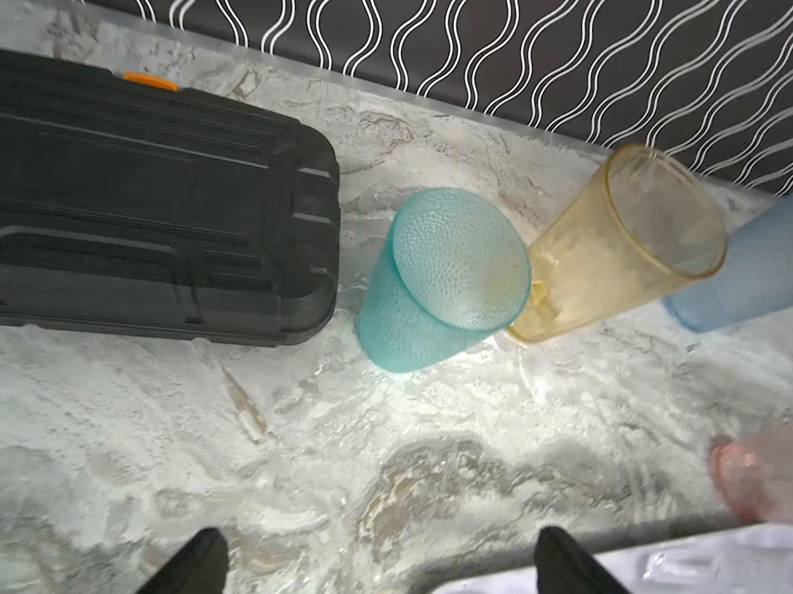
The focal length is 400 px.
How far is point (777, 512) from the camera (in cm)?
30.1
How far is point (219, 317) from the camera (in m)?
0.218
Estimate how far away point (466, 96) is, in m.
0.441
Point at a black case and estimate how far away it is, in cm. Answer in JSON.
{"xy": [43, 191], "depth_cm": 20.1}
